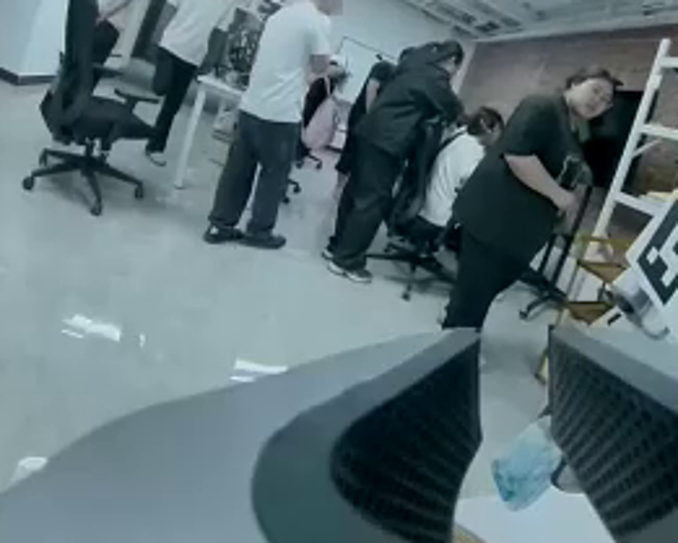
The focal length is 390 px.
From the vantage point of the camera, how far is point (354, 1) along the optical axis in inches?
183.58

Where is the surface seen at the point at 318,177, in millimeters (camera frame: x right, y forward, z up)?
(-253, 4406, 990)

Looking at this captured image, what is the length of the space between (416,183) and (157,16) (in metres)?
5.216

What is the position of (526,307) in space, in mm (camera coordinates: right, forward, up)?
(1271, 2654, -318)

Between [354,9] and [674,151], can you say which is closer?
[674,151]

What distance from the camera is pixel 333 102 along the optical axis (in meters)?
3.011

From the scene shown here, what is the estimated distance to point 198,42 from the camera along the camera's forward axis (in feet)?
8.694

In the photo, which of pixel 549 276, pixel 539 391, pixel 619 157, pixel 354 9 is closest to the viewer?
pixel 539 391

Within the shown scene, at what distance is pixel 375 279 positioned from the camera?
8.364 feet

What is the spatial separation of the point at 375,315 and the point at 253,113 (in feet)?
3.950

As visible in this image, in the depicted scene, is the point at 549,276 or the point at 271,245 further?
the point at 549,276

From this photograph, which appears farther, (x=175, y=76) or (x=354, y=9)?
(x=354, y=9)

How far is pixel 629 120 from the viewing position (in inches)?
76.36

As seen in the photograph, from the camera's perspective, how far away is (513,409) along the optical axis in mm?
1654

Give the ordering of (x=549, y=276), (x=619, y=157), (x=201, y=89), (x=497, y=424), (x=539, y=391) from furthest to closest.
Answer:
(x=549, y=276) → (x=201, y=89) → (x=619, y=157) → (x=539, y=391) → (x=497, y=424)

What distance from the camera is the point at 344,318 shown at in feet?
6.784

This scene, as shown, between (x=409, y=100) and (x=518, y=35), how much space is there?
3.115 metres

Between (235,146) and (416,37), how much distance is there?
13.268 ft

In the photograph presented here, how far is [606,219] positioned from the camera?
190.6 centimetres

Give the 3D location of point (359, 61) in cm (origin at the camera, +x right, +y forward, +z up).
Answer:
(12.0, 500.6, 281.2)

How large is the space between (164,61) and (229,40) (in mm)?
508

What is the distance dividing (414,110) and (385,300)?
1096mm

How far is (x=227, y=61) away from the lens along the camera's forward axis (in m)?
2.733
